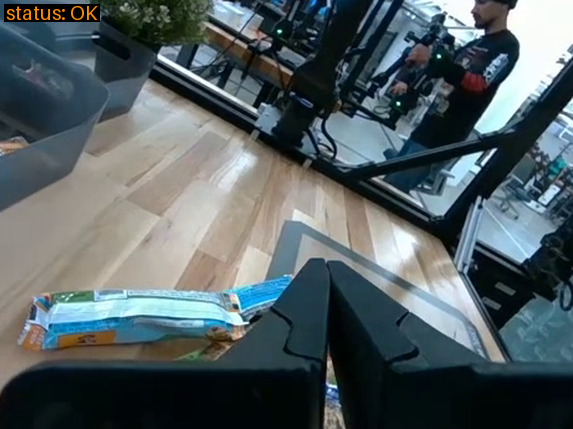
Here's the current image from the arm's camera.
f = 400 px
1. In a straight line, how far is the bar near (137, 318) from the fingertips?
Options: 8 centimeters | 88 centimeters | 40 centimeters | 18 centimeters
18 centimeters
